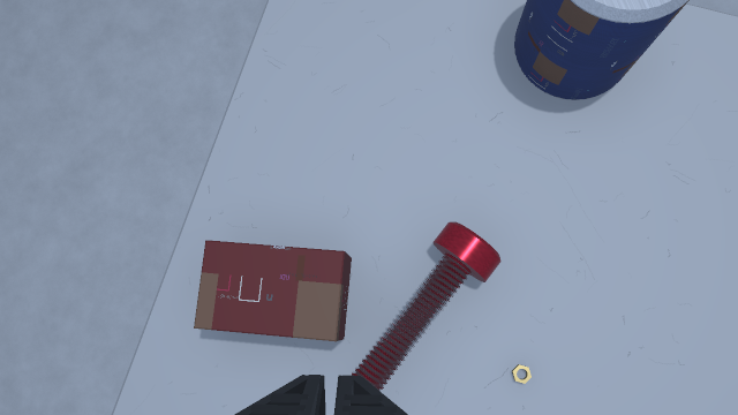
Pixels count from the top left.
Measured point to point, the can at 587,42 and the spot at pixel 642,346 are 179mm apart.
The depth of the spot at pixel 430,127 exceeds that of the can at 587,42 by 82mm.
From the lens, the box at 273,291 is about 337mm away.
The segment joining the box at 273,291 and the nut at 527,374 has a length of 155mm.
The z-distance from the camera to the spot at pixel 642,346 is 355mm.
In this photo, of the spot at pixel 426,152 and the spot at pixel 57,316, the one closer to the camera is the spot at pixel 426,152.
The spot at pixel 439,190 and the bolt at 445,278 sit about 62mm from each other.
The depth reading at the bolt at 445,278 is 345mm.
